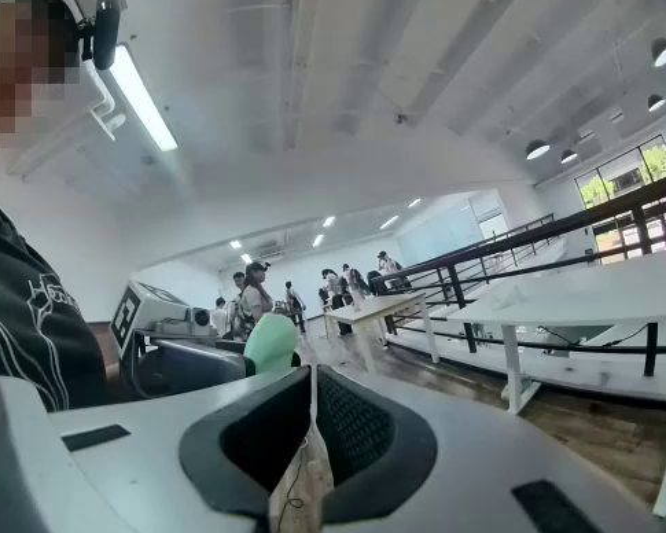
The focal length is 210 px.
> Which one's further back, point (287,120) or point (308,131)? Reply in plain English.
The more distant is point (308,131).
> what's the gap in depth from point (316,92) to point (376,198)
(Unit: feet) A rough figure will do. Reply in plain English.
Roughly 4 ft farther from the camera.
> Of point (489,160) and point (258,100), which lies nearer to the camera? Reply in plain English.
Point (258,100) sits closer.
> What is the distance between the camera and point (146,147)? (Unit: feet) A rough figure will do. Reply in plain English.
It's roughly 6 ft from the lens.
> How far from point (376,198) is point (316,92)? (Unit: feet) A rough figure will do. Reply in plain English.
About 6 ft, straight-line.
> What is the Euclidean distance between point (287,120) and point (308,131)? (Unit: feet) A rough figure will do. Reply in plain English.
Somewhere around 2 ft.
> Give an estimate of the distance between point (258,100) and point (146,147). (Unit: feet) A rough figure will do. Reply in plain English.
Somewhere around 5 ft.
